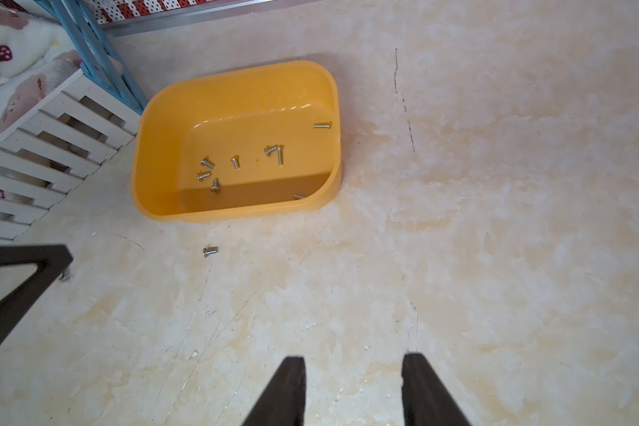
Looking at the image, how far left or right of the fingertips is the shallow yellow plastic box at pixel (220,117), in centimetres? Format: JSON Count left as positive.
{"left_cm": 18.2}
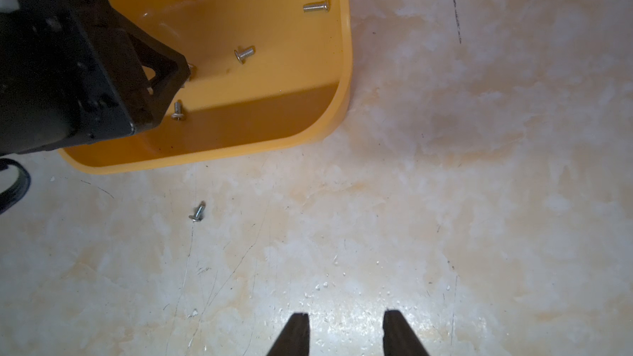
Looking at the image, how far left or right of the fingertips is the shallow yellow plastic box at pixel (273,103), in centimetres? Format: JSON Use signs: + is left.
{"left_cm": 6.5}
